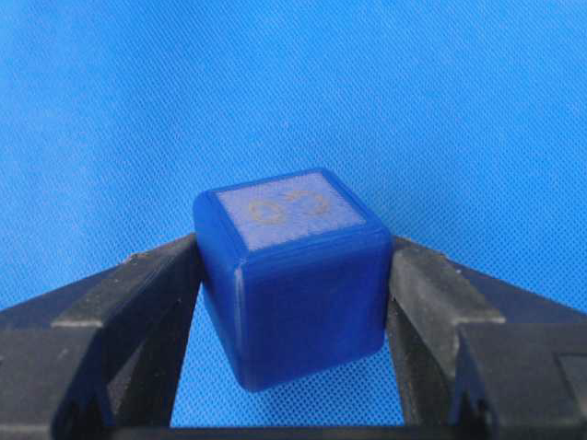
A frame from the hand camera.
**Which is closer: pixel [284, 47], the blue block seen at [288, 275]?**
The blue block seen at [288, 275]

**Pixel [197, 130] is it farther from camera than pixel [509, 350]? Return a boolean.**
True

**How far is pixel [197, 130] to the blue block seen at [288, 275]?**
Around 10.5cm

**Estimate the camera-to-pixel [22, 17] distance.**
Around 23.0cm

